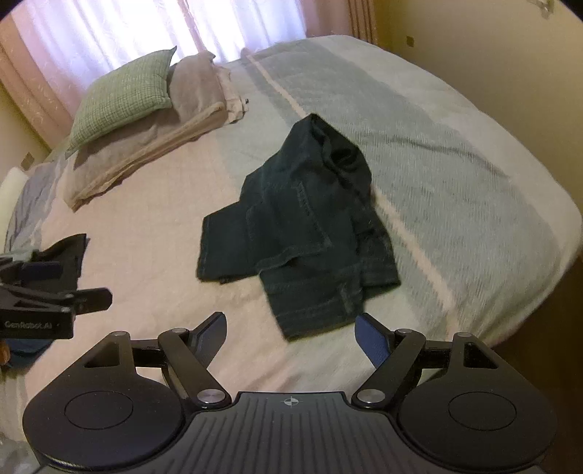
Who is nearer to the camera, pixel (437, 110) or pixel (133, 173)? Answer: It looks like pixel (437, 110) is nearer.
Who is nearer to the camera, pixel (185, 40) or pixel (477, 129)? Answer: It looks like pixel (477, 129) is nearer.
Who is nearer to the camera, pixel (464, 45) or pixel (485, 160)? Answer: It looks like pixel (485, 160) is nearer.
